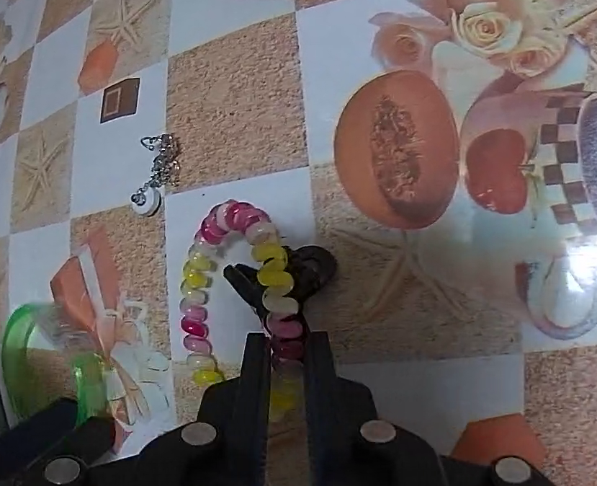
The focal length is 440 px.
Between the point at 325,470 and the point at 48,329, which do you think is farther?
the point at 48,329

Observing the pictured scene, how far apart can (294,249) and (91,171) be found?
11.6 centimetres

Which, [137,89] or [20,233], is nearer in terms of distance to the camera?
[137,89]

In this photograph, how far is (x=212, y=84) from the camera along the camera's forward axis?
170mm

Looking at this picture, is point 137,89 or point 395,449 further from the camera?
point 137,89

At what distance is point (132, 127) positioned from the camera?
0.611 ft

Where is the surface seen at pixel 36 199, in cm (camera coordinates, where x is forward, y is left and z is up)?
(21.3, 14.4, 2.4)

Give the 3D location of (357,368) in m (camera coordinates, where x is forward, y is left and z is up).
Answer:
(0.136, -0.019, -0.040)

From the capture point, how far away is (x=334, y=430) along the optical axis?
0.276 ft

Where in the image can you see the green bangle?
(18, 329)

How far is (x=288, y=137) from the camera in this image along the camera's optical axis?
154 millimetres

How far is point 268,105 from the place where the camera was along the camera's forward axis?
158mm

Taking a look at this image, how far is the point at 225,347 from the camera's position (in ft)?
0.513

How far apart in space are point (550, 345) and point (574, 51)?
9.3 centimetres

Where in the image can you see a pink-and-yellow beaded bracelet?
[198,293]

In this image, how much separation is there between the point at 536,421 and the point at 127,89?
0.214m

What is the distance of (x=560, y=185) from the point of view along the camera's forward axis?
11.6cm

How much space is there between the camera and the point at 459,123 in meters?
0.130
